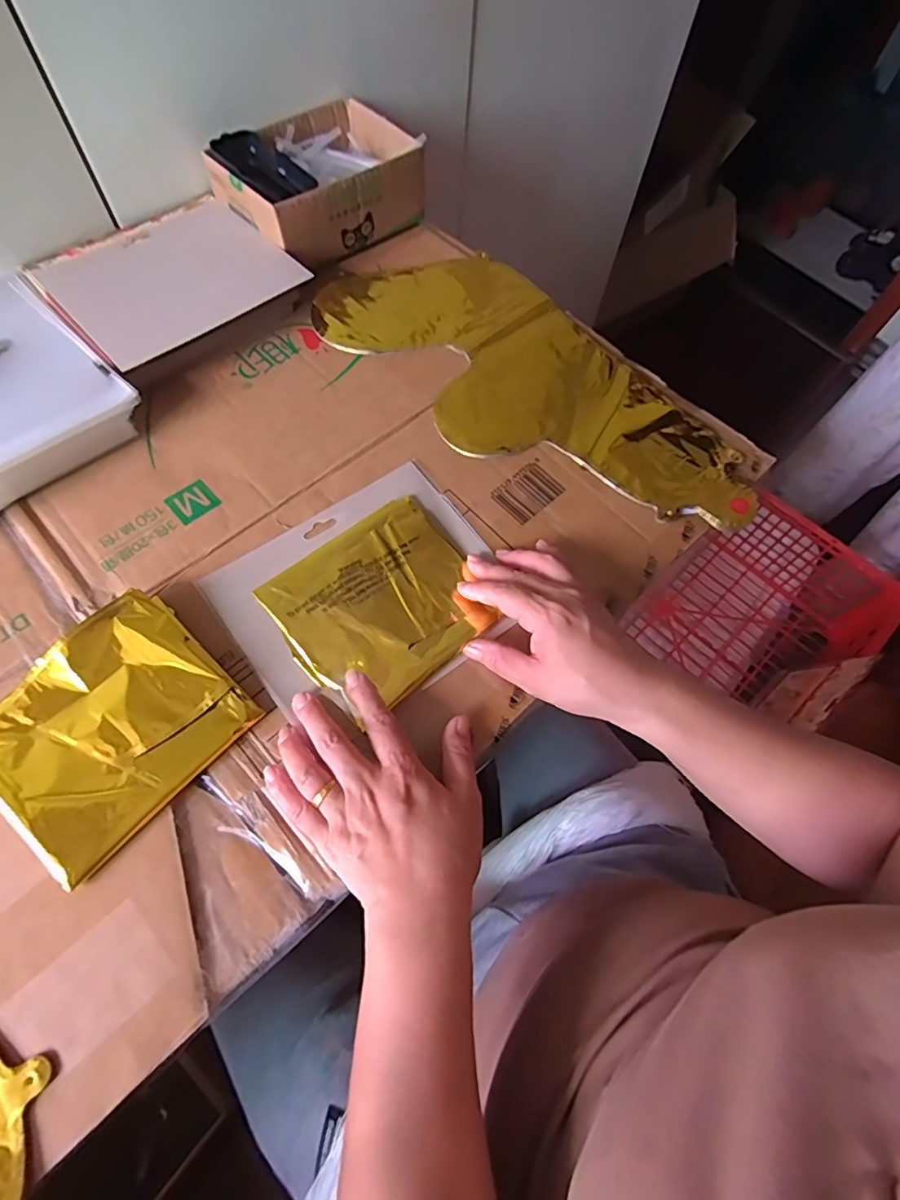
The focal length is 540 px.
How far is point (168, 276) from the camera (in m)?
0.490
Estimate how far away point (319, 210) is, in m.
0.523
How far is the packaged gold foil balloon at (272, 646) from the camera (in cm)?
40.4
